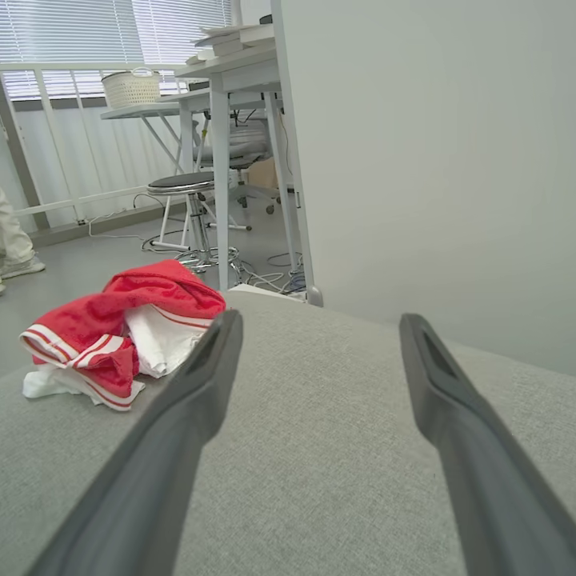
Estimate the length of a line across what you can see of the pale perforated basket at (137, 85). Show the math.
Actual span ≈ 28.6 cm
Edges: (105, 92), (159, 82)
Span in the image = sqrt((159 - 105)^2 + (92 - 82)^2) = 55 px
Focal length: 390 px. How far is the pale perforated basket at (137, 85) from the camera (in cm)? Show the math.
Depth = focal length * actual span / span in the image = 390 * 28.6 / 55 = 202.8 cm
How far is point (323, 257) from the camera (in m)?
0.826
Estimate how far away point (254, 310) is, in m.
0.536
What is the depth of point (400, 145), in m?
0.601
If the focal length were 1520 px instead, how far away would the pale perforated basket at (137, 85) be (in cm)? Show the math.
Depth = focal length * actual span / span in the image = 1520 * 28.6 / 55 = 790.4 cm
